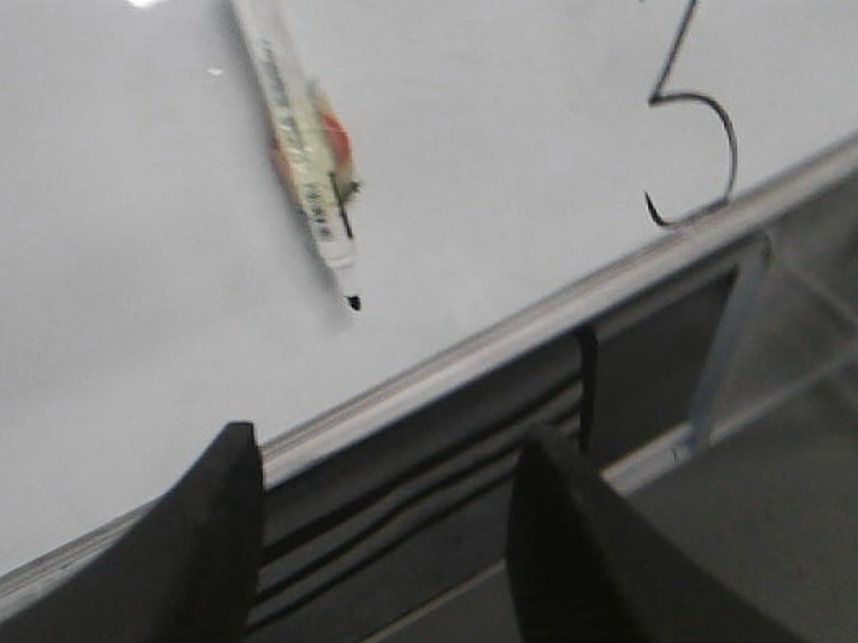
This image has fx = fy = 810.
(1) Would swinging the camera right bring the whiteboard at [93, 283] closer to the middle of the image?
1) no 2) yes
Solution: 1
(2) Suppose two copies of the whiteboard at [93, 283] slid sideways at the same speed in opposite directions. Which way, right or left, is the one that exits the photo last going?
1) left 2) right
Solution: 2
